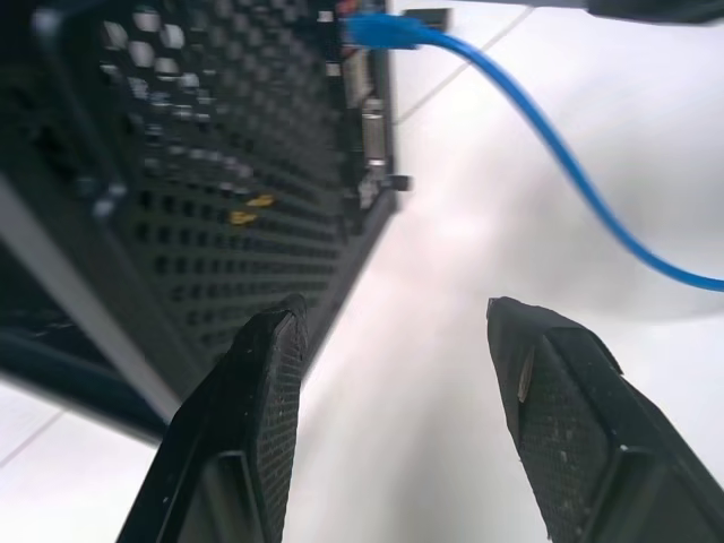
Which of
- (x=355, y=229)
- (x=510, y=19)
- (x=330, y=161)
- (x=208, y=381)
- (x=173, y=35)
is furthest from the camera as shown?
(x=510, y=19)

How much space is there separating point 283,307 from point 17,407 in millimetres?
182

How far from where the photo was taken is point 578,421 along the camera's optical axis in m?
0.062

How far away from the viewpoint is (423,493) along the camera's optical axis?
0.538 ft

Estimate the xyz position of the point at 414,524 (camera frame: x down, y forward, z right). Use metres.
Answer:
(0.089, 0.157, 0.018)

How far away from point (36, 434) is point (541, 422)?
21.9 centimetres

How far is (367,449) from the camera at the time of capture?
0.179m

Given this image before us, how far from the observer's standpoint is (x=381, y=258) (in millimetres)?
255

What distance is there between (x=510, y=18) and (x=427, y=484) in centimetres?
49.7

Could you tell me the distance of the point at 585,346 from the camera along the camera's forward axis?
70 mm

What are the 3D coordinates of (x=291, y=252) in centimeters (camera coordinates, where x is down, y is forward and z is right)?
(-0.8, 17.2, -2.8)

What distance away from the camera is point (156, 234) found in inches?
4.19

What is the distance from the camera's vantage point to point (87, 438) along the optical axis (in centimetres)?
19.3

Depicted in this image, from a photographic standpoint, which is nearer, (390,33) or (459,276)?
(390,33)

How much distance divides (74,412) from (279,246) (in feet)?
0.431

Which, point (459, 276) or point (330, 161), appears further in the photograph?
point (459, 276)

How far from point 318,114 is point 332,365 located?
11.1 cm

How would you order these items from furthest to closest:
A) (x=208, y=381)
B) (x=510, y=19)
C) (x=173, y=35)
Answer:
(x=510, y=19) > (x=173, y=35) > (x=208, y=381)

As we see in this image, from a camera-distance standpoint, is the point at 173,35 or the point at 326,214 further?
the point at 326,214

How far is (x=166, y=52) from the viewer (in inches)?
3.93

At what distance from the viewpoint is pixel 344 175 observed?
203mm

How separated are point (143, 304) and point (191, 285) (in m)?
0.017

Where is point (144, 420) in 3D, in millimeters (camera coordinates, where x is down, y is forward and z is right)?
(61, 184, -91)
